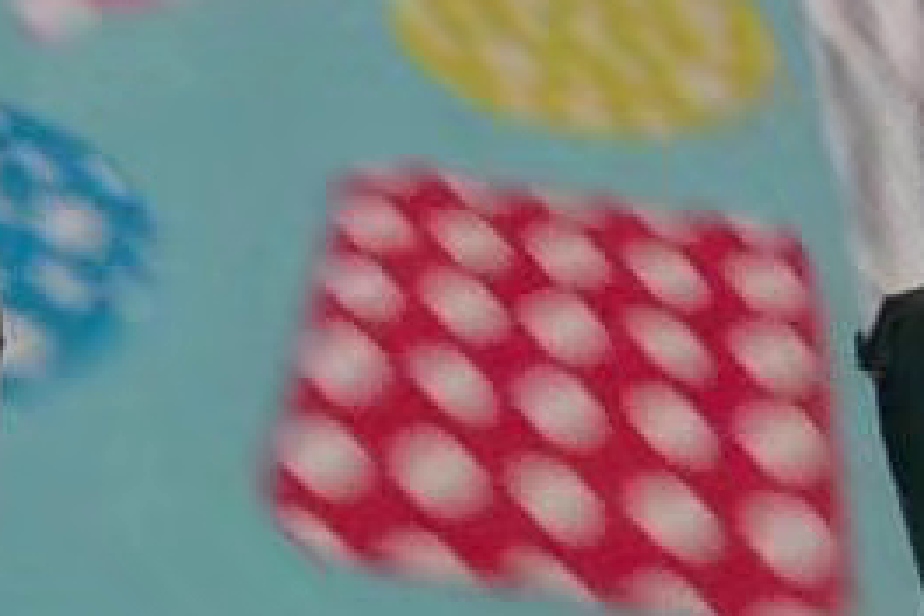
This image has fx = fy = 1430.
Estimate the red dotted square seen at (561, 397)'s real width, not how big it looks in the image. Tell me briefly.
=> Somewhere near 5.4in.
